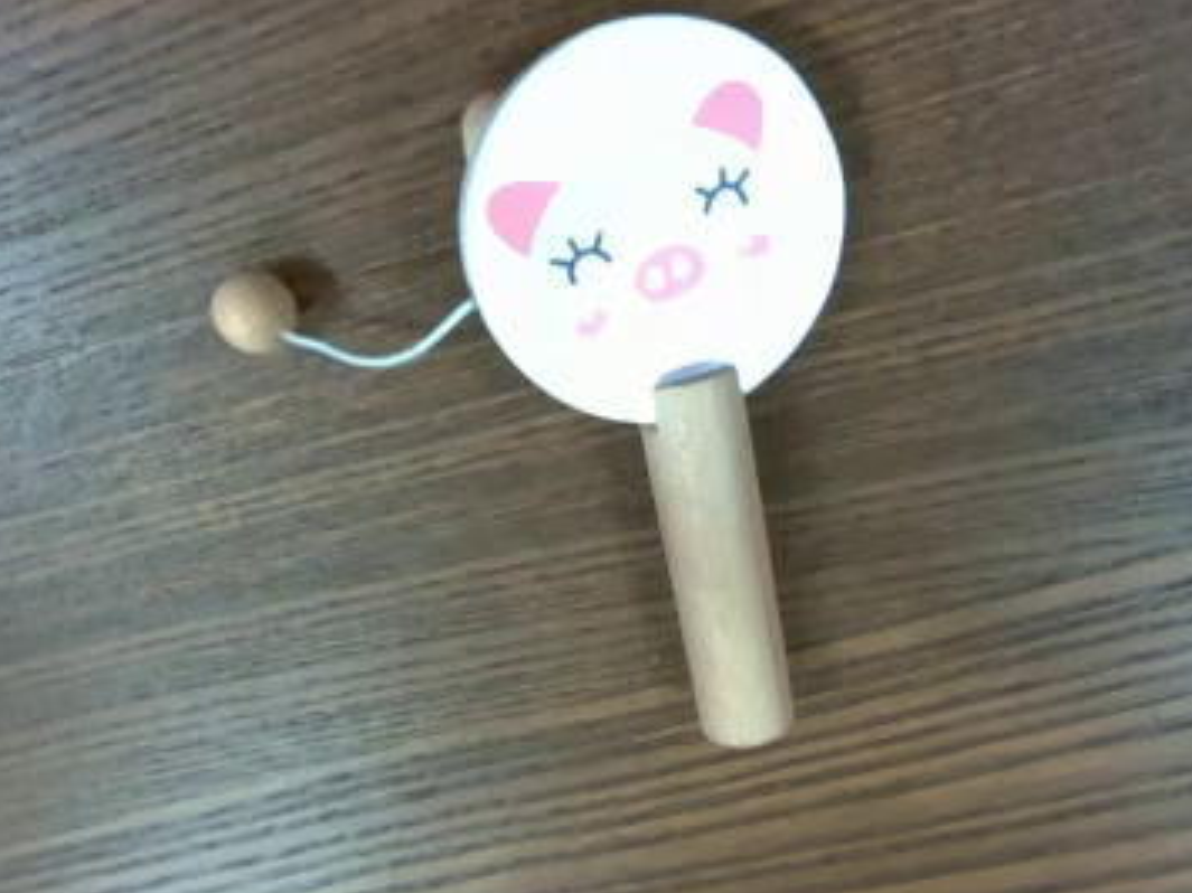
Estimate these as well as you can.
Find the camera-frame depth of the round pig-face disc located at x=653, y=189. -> 13.7 cm
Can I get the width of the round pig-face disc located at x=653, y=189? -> 4.9 cm
